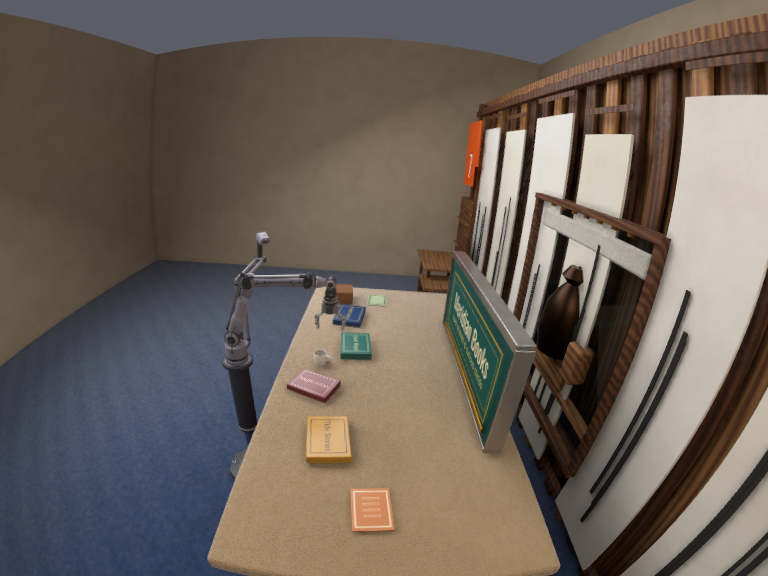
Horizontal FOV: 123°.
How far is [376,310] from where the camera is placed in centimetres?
238.0

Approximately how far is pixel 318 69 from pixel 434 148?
218.7 cm

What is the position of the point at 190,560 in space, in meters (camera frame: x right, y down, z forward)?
(-1.045, 1.471, 1.328)

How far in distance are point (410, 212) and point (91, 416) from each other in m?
4.968

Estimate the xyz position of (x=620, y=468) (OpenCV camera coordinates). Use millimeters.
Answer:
(1075, 820, 1227)

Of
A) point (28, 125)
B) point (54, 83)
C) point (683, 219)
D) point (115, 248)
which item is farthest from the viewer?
point (115, 248)

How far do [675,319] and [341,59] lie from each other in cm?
535.7

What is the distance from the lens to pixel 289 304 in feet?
14.764

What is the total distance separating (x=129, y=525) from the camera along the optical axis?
1396mm

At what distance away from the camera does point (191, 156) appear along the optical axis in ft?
16.744

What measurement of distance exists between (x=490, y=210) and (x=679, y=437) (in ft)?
9.908

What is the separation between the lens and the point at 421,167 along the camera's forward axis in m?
5.262

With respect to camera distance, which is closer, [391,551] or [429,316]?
[391,551]

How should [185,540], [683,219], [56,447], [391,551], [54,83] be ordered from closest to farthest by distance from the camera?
[391,551]
[683,219]
[185,540]
[56,447]
[54,83]

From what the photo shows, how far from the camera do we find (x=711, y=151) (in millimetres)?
840

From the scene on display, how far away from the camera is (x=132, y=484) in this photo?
167.6cm

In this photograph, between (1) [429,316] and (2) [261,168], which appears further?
(2) [261,168]

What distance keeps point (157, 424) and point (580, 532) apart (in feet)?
9.638

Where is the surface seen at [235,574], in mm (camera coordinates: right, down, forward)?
(-775, 1495, 1325)

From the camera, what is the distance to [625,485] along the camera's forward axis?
117.2cm

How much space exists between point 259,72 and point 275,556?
5899mm

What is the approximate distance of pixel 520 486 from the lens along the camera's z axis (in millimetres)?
1073

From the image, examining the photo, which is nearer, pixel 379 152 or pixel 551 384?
pixel 551 384
